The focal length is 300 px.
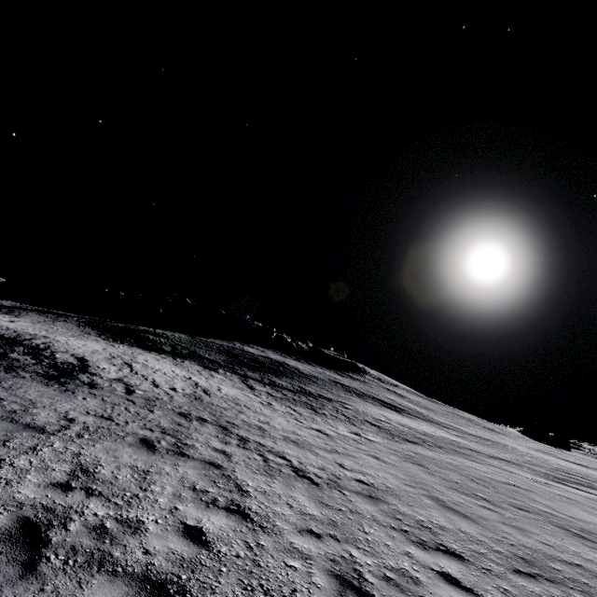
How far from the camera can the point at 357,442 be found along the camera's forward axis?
14945mm

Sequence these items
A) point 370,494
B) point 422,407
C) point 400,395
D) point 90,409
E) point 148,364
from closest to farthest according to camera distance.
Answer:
1. point 370,494
2. point 90,409
3. point 148,364
4. point 422,407
5. point 400,395

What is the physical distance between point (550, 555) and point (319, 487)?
17.4ft

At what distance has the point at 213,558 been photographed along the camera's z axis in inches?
155

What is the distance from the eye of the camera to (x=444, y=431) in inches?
1266

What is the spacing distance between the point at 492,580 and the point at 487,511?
15.2ft

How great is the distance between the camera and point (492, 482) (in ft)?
43.5

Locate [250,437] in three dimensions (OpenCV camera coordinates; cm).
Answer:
(-173, 499, 1076)

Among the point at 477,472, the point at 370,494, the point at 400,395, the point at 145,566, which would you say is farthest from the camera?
the point at 400,395

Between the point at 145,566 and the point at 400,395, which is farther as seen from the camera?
the point at 400,395

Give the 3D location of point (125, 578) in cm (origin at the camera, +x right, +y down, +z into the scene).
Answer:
(-189, 306, 326)

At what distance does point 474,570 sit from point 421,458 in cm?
1060

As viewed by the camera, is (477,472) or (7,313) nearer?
(477,472)

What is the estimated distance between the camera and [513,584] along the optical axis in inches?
200

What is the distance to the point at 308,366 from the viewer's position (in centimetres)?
5644

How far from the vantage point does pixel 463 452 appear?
20.7m

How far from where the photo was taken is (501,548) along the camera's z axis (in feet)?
21.0

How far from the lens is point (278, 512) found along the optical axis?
18.4 feet

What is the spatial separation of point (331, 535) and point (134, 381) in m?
14.9

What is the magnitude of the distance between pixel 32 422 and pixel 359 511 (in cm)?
794

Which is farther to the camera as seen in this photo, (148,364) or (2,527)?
(148,364)

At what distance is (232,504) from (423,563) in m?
3.43

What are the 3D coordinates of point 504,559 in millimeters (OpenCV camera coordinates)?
(4099, 5196, 5949)
